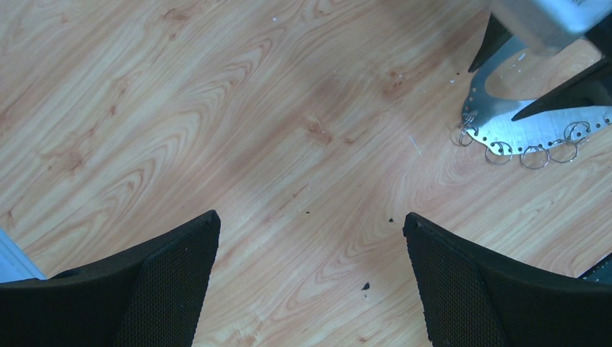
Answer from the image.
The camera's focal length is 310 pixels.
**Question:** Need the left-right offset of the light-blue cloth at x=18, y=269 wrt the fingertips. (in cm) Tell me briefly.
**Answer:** It comes to 33.6 cm left.

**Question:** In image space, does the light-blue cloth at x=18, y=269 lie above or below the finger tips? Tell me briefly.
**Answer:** The light-blue cloth at x=18, y=269 appears below the finger tips in the picture.

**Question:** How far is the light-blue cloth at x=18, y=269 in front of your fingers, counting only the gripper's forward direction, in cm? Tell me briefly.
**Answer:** Approximately 5.8 cm.

